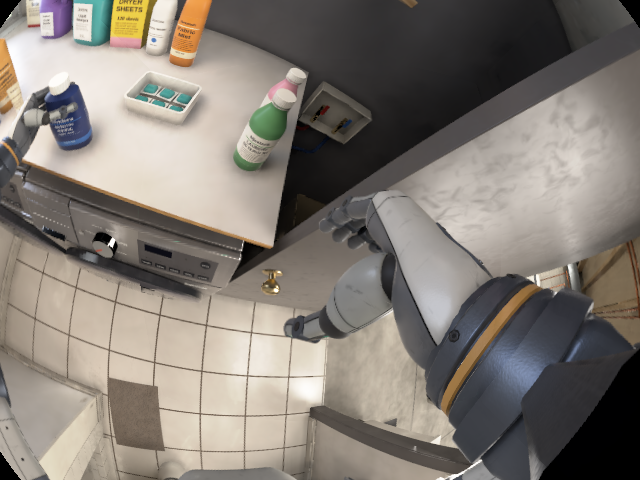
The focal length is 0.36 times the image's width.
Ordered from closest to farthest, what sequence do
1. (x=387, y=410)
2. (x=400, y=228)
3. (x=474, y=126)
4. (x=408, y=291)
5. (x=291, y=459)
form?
1. (x=408, y=291)
2. (x=400, y=228)
3. (x=474, y=126)
4. (x=291, y=459)
5. (x=387, y=410)

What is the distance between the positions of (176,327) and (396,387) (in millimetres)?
2103

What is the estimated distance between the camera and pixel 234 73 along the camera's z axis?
0.54 meters

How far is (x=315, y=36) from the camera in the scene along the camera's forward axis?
0.60 meters

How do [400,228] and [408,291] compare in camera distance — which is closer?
[408,291]

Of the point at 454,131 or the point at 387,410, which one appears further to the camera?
the point at 387,410

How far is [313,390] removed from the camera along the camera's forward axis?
150.9 cm

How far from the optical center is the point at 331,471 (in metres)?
1.02

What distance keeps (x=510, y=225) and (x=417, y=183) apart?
0.23 metres

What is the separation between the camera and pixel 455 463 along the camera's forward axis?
0.52 metres

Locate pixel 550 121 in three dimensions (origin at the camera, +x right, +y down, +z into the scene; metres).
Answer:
(0.215, -0.110, 0.117)

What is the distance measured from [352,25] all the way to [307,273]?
0.86 m

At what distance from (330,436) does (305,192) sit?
67.76 inches

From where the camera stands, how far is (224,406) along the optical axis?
44.69 inches

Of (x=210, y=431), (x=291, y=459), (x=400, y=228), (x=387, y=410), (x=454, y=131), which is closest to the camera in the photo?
(x=400, y=228)

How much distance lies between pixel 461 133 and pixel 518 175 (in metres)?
0.10

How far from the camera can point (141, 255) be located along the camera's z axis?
0.46 meters

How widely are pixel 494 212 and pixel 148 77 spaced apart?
0.77 meters

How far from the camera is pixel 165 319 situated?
3.704 feet

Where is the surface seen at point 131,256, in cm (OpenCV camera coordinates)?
(-48.9, 4.3, 46.0)

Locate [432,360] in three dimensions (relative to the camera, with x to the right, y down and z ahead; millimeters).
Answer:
(37, 40, 64)

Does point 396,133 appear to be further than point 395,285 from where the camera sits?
Yes

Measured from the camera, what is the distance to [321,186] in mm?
1494
